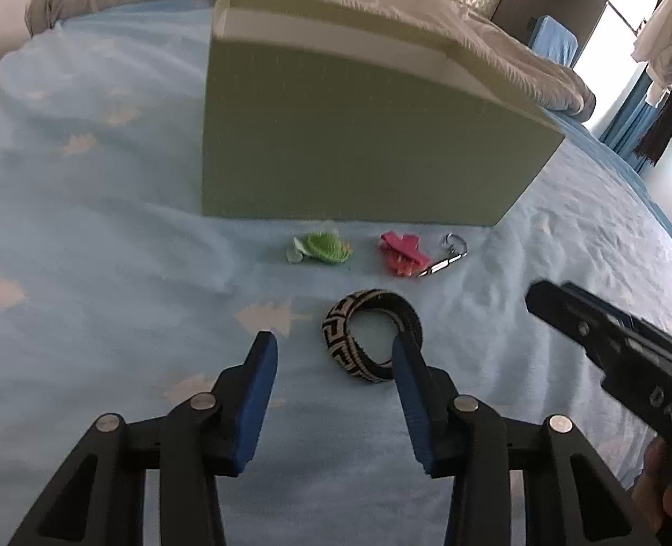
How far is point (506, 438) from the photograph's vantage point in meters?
0.06

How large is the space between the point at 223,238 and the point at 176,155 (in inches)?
3.37

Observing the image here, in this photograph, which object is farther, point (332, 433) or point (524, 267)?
point (524, 267)

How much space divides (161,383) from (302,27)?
0.29 metres

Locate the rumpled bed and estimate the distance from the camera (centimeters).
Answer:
[70, 235], 14.4 centimeters

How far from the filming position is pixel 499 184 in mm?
207

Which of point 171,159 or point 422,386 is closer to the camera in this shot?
point 422,386

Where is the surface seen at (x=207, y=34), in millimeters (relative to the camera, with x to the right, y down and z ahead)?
(-196, -360, 375)

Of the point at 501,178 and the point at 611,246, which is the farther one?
the point at 611,246

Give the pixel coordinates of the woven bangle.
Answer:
(371,341)

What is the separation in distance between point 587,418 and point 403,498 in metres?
0.15

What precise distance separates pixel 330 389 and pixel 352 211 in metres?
0.11

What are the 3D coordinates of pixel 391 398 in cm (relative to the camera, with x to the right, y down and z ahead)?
(2.5, 5.8, 14.3)

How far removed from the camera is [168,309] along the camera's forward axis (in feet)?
0.47

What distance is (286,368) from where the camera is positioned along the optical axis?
14.2 centimetres

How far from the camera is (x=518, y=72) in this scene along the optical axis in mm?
626

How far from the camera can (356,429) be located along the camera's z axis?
5.15 inches

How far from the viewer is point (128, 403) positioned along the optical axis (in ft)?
0.36

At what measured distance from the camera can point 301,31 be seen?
23.5 centimetres
